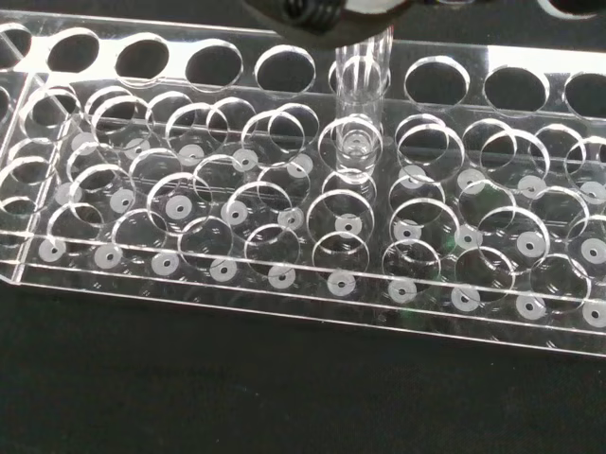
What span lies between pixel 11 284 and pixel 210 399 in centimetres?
9.6

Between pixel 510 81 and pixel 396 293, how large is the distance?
111 millimetres

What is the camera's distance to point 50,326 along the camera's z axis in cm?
23.4

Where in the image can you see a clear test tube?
(359, 103)

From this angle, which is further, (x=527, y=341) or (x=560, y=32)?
(x=560, y=32)

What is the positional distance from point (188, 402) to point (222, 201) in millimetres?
82

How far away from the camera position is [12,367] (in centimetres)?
22.9

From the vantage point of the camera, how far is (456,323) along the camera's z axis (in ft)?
0.735

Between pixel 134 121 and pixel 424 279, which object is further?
pixel 134 121

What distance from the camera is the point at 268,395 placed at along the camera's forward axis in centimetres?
22.0

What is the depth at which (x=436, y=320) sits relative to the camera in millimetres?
224

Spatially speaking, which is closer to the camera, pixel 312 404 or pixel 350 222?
pixel 312 404

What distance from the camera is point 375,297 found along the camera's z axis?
22.8 centimetres

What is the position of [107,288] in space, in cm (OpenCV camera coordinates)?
(-8.1, 2.5, 23.7)

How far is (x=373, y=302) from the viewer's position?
0.748 ft

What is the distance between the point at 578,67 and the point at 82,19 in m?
0.160

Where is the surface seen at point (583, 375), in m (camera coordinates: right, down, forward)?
(0.103, 0.055, 0.216)

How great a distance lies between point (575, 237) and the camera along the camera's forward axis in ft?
0.759
